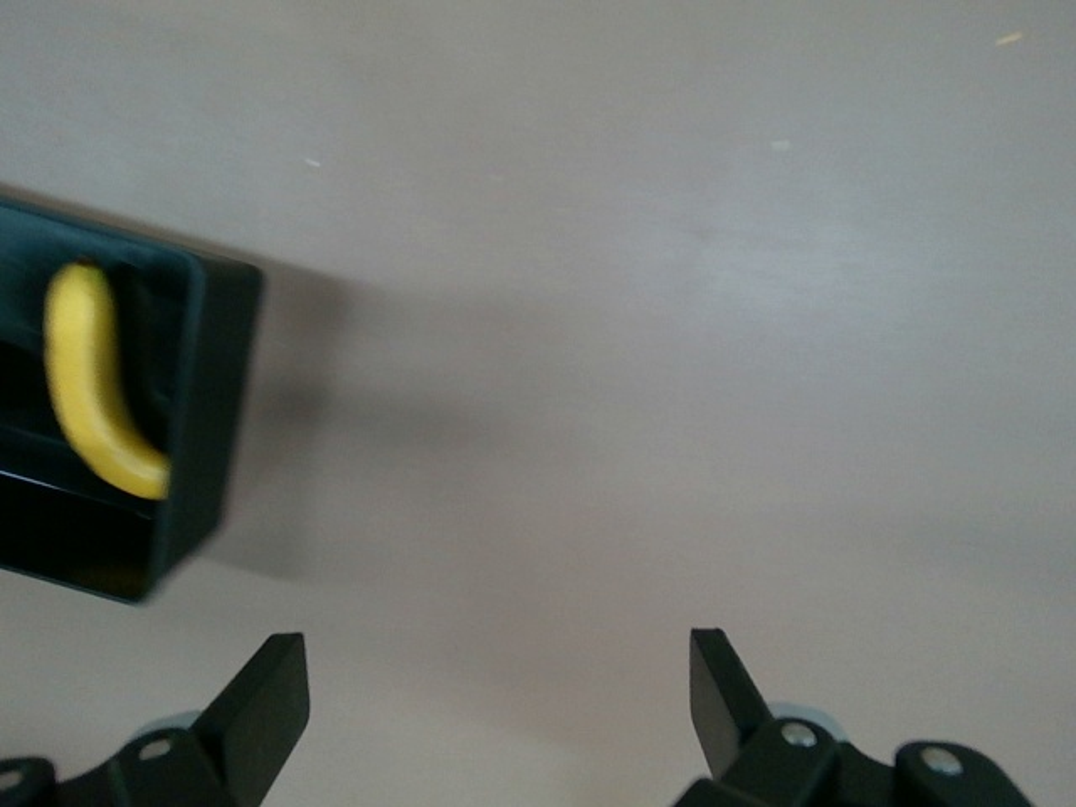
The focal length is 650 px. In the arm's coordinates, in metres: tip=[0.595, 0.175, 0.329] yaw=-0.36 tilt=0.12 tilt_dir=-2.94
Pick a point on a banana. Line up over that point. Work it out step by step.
Banana: pixel (84, 377)
Where the gripper would land: (567, 407)
Error right in the picture ≈ -0.345 m
Error up in the picture ≈ 0.028 m
Picture right, in the arm's axes = (cos(yaw), sin(yaw)) = (cos(-0.36), sin(-0.36)) = (0.936, -0.352)
Picture up, in the arm's axes = (-sin(yaw), cos(yaw)) = (0.352, 0.936)
Move = error right · picture right + error up · picture up = -0.345 · (0.936, -0.352) + 0.028 · (0.352, 0.936) = (-0.313, 0.148) m
New position = tip + move = (0.595, 0.175) + (-0.313, 0.148) = (0.282, 0.323) m
Distance to move = √((-0.313)² + 0.148²) = 0.346 m
Lined up before moving (within 0.02 m)? 0.346 ≥ 0.02, so no
